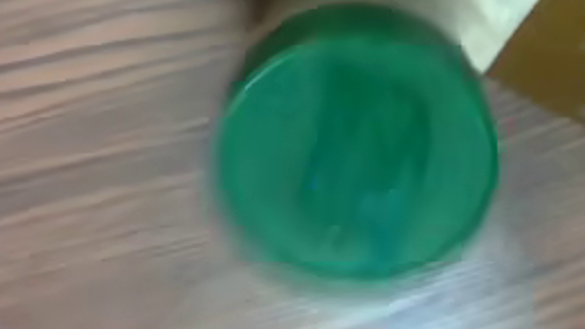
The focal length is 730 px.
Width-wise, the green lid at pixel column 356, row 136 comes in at 2.6 in.
